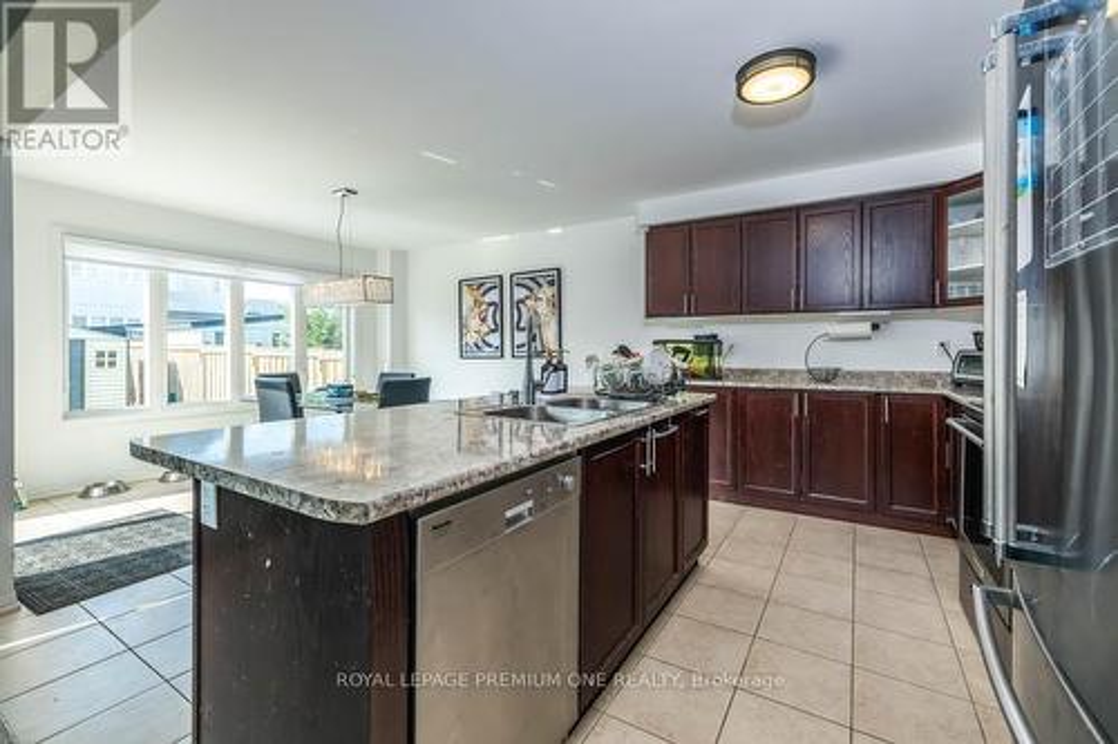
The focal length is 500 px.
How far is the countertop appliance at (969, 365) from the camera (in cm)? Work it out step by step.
Opposite edges: (967, 348), (967, 385)
Actual size ≈ 22.2 cm
Size in the image = 385 − 348 = 37 px
Distance from the camera = focal length × actual size / size in the image = 500 × 22.2 / 37 = 300.0 cm
